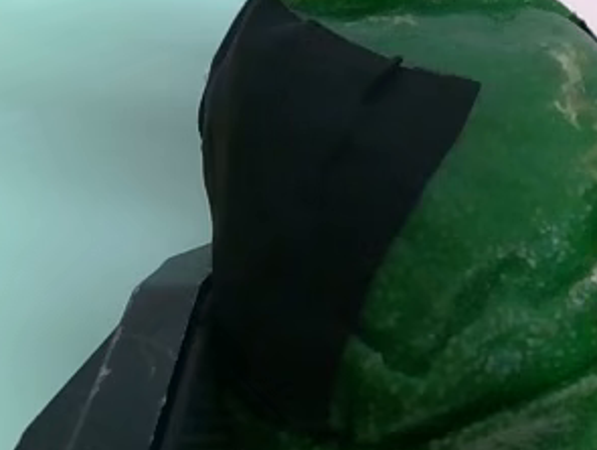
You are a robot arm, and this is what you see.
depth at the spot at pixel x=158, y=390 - 6.7 cm.
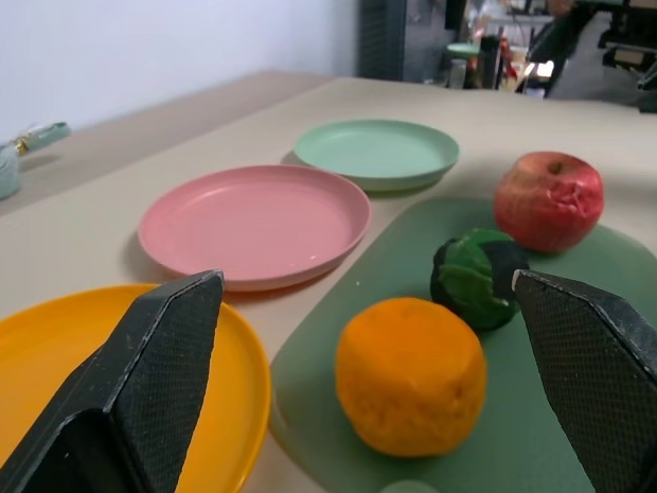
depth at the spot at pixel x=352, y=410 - 18.1 cm.
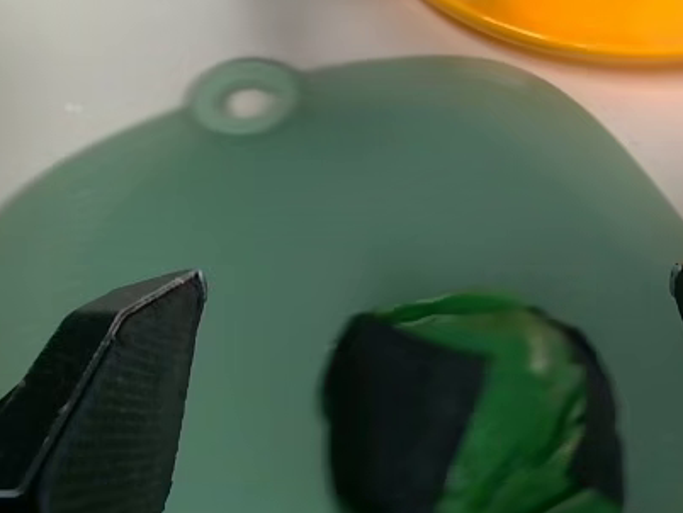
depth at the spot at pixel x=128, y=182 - 21.0 cm.
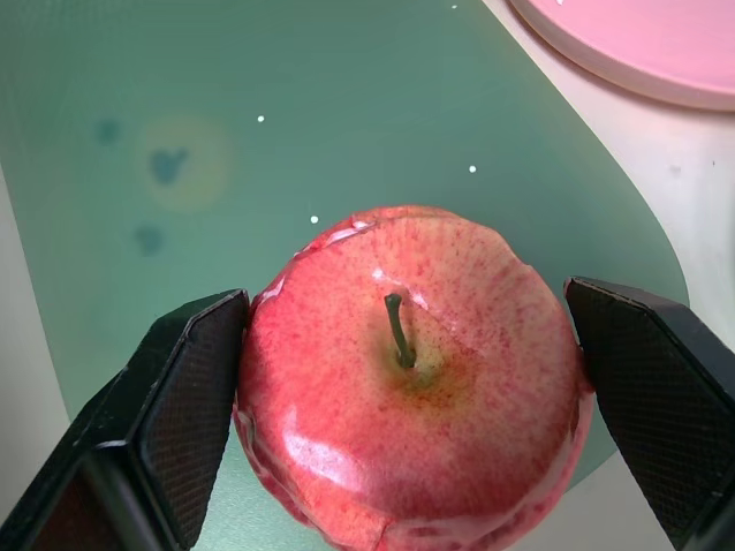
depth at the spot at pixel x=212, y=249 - 16.7 cm.
